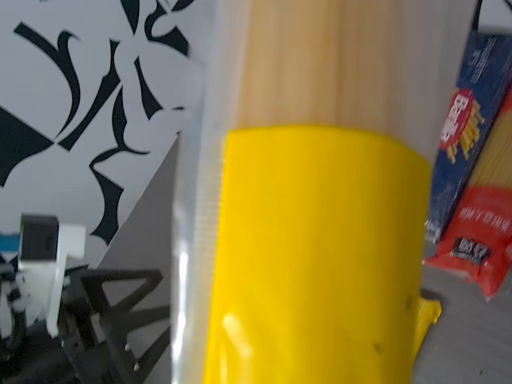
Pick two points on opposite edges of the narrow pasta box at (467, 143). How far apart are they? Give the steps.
True size ≈ 25.9 cm
Edge pixels: (441, 238), (498, 35)
Apparent size = √((498 - 441)² + (238 - 35)²) = 211 px
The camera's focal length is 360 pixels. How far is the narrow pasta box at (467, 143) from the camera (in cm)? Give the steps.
Distance = focal length · true size / apparent size = 360 · 25.9 / 211 = 44.2 cm
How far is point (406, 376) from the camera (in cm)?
6.7
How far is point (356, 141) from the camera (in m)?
0.061
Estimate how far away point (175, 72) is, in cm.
78.7
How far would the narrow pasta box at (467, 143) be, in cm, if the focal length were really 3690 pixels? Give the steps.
Distance = focal length · true size / apparent size = 3690 · 25.9 / 211 = 452.9 cm
